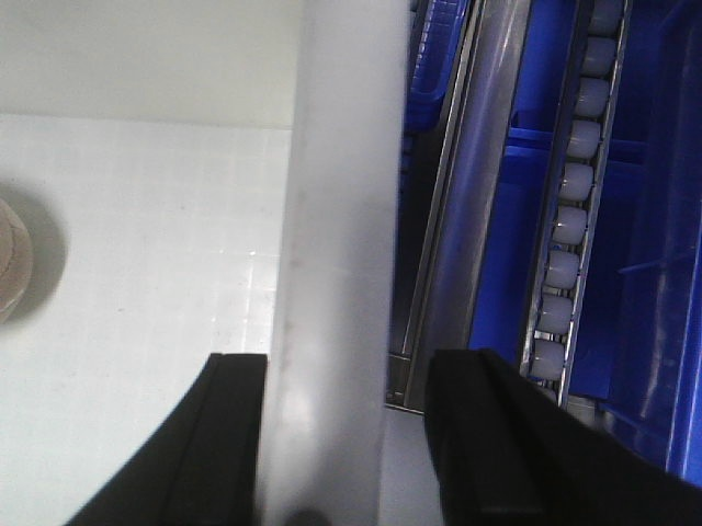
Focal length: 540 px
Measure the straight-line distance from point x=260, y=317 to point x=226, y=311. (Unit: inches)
0.8 inches

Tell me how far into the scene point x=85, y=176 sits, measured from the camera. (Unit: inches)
12.6 inches

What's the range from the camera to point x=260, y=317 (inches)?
11.9 inches

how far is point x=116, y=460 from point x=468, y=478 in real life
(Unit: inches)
10.7 inches

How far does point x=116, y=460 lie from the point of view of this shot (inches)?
11.7 inches

